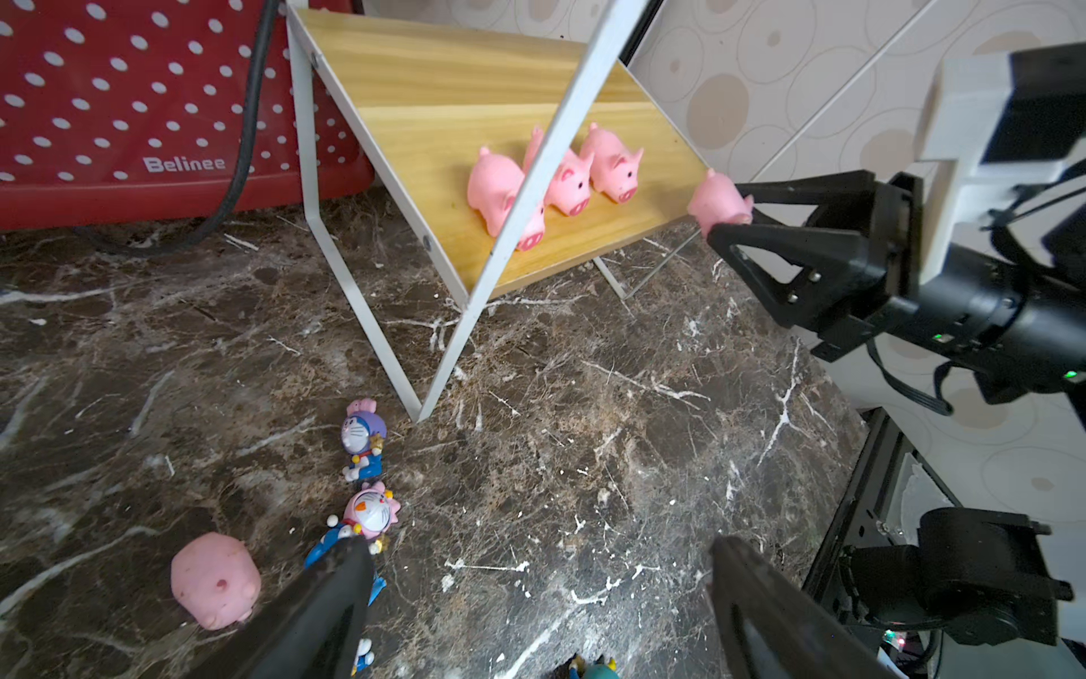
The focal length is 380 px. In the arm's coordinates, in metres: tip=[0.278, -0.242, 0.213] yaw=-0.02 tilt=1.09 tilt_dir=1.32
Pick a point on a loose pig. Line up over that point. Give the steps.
Loose pig: at (215, 578)
Spot straight below the gripper: (415, 582)
Gap right in the image: about -0.105 m
Gap up in the image: about -0.001 m
Image right, in the arm's axes = (cos(yaw), sin(yaw)) = (cos(-0.02), sin(-0.02)) = (1.000, -0.020)
Image up, in the arm's axes = (-sin(yaw), cos(yaw)) = (0.020, 1.000)
Move = gap right * image right + gap up * image up = -0.105 * (1.000, -0.020) + (-0.001) * (0.020, 1.000) = (-0.105, 0.001) m
New position = tip + move = (0.278, -0.242) + (-0.105, 0.001) = (0.173, -0.241) m
Length of the move = sqrt((-0.105)^2 + 0.001^2) = 0.105 m
Already lined up (within 0.02 m)? 0.105 >= 0.02, so no
